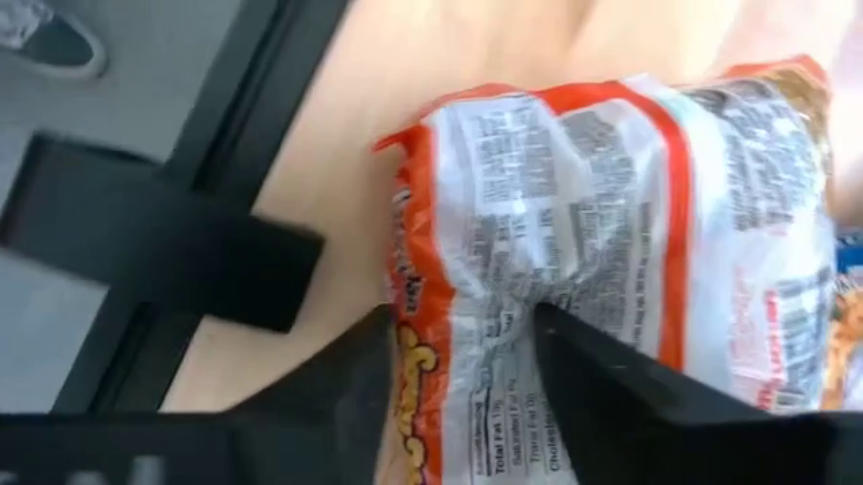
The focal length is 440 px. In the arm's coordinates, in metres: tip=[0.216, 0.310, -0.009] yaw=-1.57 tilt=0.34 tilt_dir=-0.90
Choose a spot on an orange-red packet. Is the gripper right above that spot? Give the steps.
Orange-red packet: pixel (592, 231)
Where the gripper would land: (470, 319)
Error right in the picture: about 0.015 m
Error up in the picture: about 0.024 m
Picture right, in the arm's axes = (cos(yaw), sin(yaw)) = (cos(-1.57), sin(-1.57)) = (0.001, -1.000)
Picture up, in the arm's axes = (-sin(yaw), cos(yaw)) = (1.000, 0.001)
Move = error right * picture right + error up * picture up = 0.015 * (0.001, -1.000) + 0.024 * (1.000, 0.001) = (0.024, -0.015) m
New position = tip + move = (0.216, 0.310) + (0.024, -0.015) = (0.240, 0.295) m
Distance to move = sqrt(0.024^2 + (-0.015)^2) = 0.028 m
Lined up (within 0.02 m)? 0.028 >= 0.02, so no
